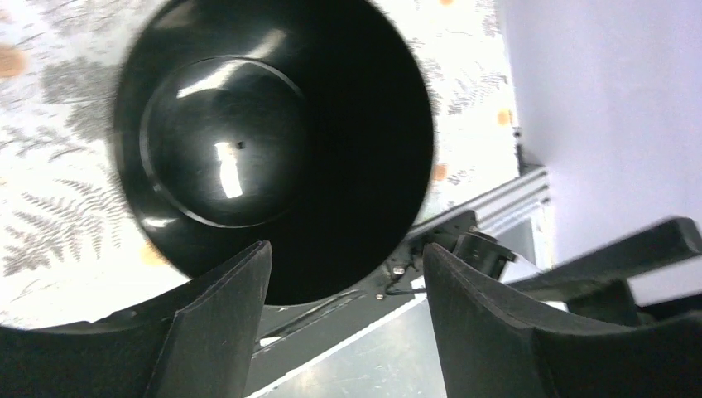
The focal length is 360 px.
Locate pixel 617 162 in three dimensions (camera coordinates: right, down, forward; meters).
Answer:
(0.459, -0.070, 0.612)

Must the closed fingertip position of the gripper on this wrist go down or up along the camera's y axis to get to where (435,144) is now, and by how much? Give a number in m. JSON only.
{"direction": "up", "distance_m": 0.064}

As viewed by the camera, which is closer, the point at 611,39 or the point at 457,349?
the point at 457,349

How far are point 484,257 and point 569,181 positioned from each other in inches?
13.40

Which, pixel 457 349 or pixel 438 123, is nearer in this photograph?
pixel 457 349

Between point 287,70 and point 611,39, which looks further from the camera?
point 611,39

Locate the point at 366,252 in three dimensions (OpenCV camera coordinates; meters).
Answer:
(0.011, 0.042, 0.300)

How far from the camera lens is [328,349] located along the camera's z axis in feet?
1.838

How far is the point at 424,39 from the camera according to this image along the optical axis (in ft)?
1.852

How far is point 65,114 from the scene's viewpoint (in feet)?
1.209

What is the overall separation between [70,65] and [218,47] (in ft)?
0.488

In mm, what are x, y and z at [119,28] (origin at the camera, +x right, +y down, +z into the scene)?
(-252, -188, 379)

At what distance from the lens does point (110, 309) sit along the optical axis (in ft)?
1.359

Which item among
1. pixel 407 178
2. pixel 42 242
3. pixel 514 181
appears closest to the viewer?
pixel 407 178

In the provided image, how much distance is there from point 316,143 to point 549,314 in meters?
0.424

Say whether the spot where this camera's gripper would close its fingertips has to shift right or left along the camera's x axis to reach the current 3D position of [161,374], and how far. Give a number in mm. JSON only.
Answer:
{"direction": "left", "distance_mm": 33}

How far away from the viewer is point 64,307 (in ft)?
1.288

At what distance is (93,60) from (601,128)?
2.453 feet

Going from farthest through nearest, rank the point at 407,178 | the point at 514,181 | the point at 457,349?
the point at 514,181 → the point at 407,178 → the point at 457,349

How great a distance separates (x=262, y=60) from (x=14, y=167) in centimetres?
28.0

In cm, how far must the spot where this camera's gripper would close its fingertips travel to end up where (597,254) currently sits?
16.0

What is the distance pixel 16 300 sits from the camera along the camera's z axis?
373 millimetres

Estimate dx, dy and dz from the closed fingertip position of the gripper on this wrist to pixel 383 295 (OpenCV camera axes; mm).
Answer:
(53, 136, 446)

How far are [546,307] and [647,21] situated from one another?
0.637 meters

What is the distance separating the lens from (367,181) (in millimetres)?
359

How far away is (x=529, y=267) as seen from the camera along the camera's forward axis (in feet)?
1.652

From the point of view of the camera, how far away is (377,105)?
332 mm
